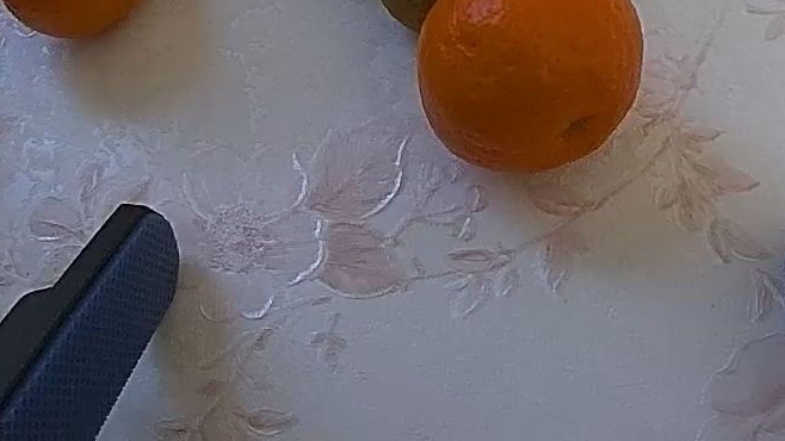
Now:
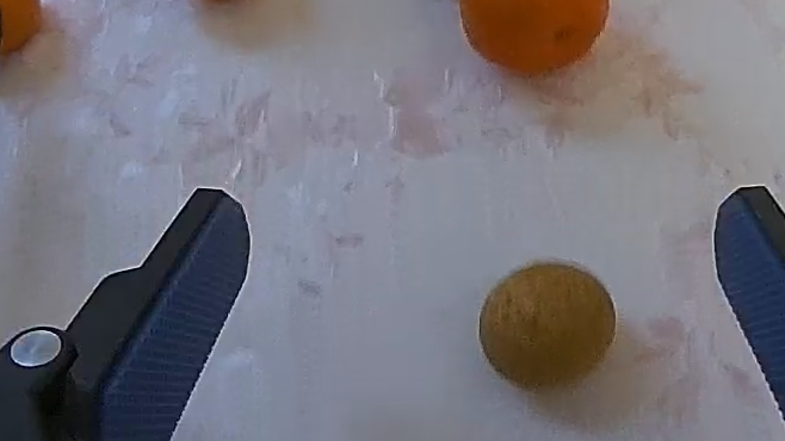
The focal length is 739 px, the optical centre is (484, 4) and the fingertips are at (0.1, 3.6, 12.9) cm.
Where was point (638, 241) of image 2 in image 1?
[682, 419]
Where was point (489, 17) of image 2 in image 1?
[468, 97]
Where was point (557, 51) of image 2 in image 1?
[567, 147]
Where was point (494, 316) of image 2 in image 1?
out of view
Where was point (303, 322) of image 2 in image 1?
out of view
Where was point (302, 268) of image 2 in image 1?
out of view
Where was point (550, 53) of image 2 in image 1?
[558, 149]
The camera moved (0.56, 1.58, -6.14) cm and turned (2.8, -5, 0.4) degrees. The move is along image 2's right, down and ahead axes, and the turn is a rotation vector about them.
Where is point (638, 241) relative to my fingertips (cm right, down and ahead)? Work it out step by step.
Same point in image 1: (682, 419)
Lens distortion: too large to triangulate
Estimated depth ≈ 15.2 cm
Right of the camera ≈ 3.3 cm
Down from the camera ≈ 5.2 cm
From the fingertips = (right, down, depth) - fingertips = (3.3, 5.2, 15.2) - (0.1, 3.6, 12.9) = (3.2, 1.6, 2.3) cm
If I closed now, would that point be between the fingertips? no
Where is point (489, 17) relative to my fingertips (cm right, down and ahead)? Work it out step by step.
Same point in image 1: (468, 97)
Lens distortion: small
Without the rotation = (468, 97) rotated by (-2.8, 5, -0.4) degrees = (533, 134)
Parallax in y = 134 - 17 = 117 px
Pixels from centre = 134 - 4 = 130 px
Depth = (focal length × move down - pixels from centre × move ahead) / parallax = (739 × 1.58 - 130 × (-6.14)) / 117 = (1167.62 - (-798.2)) / 117 = 1965.82 / 117 = 16.8 cm
Right of the camera = (x - centre x) × depth / focal length = (489 - 484) × 16.8 / 739 = 0.1 cm
Down from the camera = (y - centre y) × depth / focal length = (17 - 4) × 16.8 / 739 = 0.3 cm
From the fingertips = (right, down, depth) - fingertips = (0.1, 0.3, 16.8) - (0.1, 3.6, 12.9) = (0.0, -3.3, 3.9) cm
If I closed now, would that point be between the fingertips? no
